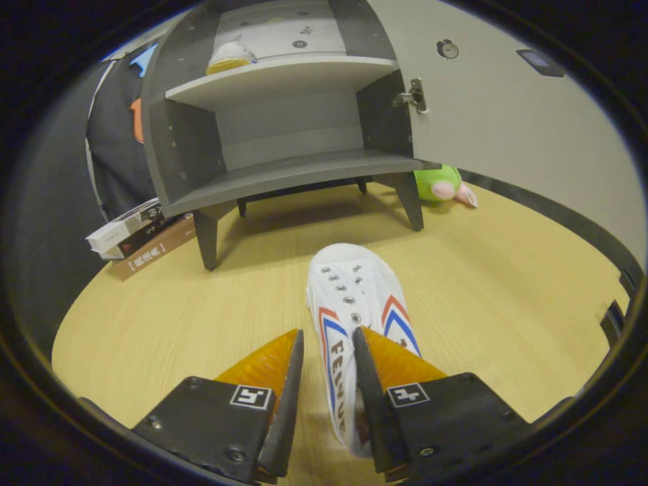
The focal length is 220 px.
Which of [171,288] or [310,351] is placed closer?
[310,351]

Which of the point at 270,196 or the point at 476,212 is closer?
the point at 476,212

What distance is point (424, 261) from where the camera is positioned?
276 millimetres

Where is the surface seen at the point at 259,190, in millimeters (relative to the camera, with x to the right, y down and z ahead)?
(-76, -72, 246)

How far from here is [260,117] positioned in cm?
39.0

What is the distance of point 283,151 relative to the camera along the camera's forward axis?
443 millimetres

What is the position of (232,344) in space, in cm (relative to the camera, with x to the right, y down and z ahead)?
(-9.3, 11.7, 18.8)

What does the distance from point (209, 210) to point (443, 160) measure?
0.319 m

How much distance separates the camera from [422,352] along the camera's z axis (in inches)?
6.20

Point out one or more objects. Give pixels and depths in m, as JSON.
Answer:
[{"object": "shoe cabinet", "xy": [289, 121], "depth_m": 0.409}, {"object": "wooden tabletop", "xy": [169, 324], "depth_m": 0.215}, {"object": "white shoe", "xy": [354, 290], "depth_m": 0.187}]

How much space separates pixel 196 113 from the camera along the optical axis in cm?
28.4

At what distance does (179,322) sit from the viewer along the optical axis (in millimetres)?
218

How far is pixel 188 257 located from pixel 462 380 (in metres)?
0.448

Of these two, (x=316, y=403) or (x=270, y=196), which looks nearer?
(x=316, y=403)

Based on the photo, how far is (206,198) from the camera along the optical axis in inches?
9.28

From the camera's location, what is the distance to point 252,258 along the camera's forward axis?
0.338 meters

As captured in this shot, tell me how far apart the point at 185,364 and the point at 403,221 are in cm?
41.9

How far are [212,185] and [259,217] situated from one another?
223mm
